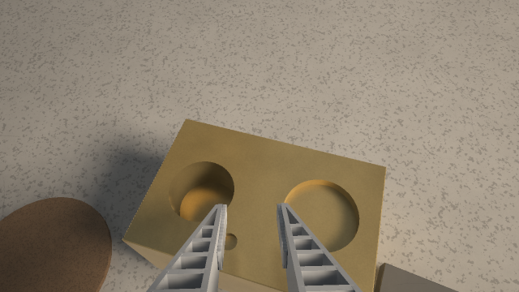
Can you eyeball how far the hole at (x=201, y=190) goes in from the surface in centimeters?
approx. 2.7 centimeters
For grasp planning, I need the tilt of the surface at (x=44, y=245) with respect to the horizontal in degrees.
approx. 0 deg
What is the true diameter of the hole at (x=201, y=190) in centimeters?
approx. 3.6 centimeters
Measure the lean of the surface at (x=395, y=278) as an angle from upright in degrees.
approx. 90 deg
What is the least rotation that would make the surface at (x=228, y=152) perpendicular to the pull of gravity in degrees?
approx. 0 deg
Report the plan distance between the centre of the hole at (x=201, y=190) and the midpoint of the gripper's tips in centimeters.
approx. 3.8 centimeters
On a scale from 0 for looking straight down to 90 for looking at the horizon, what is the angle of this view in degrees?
approx. 32 deg
